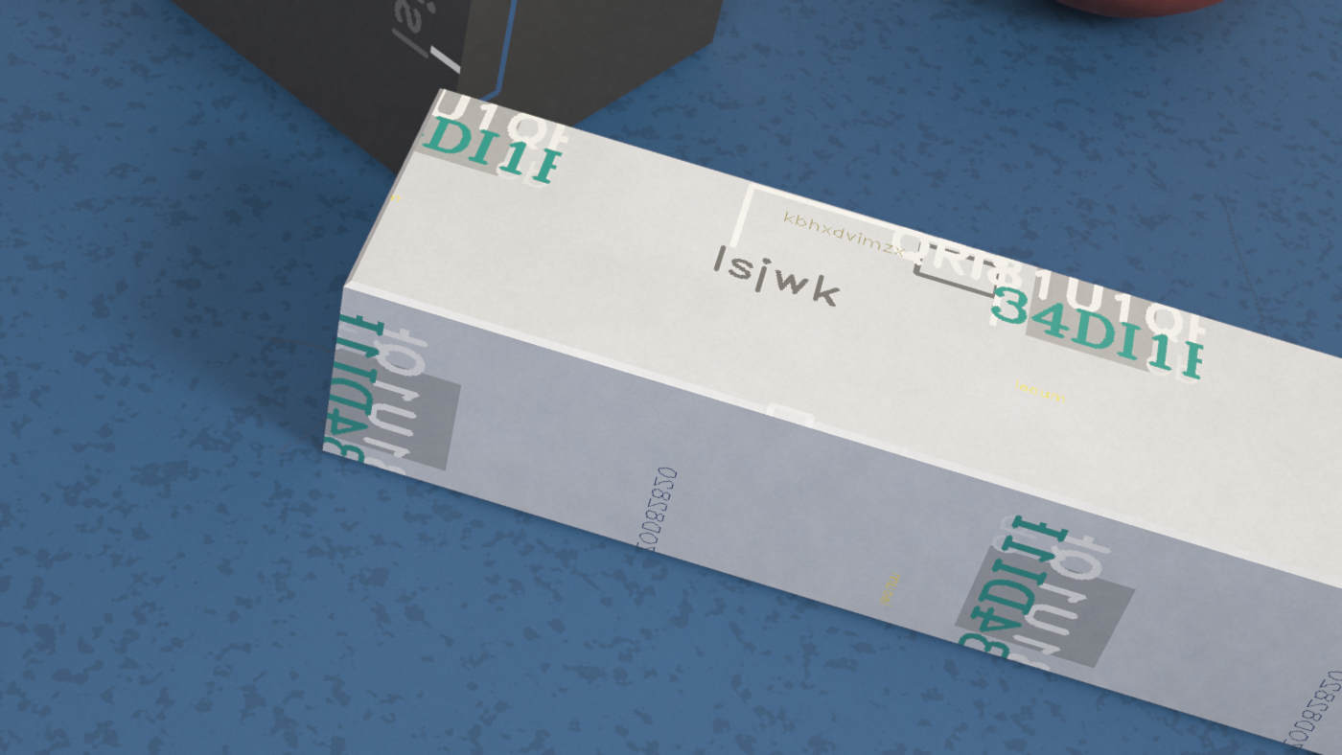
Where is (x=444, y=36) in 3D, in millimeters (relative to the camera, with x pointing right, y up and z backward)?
(-36, 54, -384)

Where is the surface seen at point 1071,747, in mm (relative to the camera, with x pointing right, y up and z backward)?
(59, -55, -355)

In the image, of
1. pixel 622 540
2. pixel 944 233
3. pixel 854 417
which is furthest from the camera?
pixel 944 233

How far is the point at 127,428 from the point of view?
0.362 metres

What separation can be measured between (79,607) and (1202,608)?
0.524ft

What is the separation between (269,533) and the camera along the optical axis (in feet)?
1.161

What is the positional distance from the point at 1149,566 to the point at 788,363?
0.193 feet

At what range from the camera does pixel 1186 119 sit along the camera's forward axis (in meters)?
0.464

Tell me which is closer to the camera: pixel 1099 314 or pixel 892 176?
pixel 1099 314

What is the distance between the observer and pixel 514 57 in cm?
39.6

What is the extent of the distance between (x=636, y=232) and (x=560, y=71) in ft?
0.207

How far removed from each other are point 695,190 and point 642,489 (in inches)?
1.86

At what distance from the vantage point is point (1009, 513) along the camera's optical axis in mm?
341

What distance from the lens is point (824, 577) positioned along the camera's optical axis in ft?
1.179

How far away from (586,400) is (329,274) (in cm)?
6.7

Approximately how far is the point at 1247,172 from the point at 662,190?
14.3 centimetres

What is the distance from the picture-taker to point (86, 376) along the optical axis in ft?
1.206

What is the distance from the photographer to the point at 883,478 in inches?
13.47

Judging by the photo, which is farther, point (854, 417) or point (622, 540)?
point (622, 540)

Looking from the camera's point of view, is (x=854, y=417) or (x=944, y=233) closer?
(x=854, y=417)

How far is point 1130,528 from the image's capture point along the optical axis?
1.109ft

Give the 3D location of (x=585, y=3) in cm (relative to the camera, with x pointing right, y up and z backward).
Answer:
(-1.4, 6.3, -40.4)

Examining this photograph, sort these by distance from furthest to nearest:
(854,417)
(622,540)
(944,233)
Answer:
(944,233) → (622,540) → (854,417)
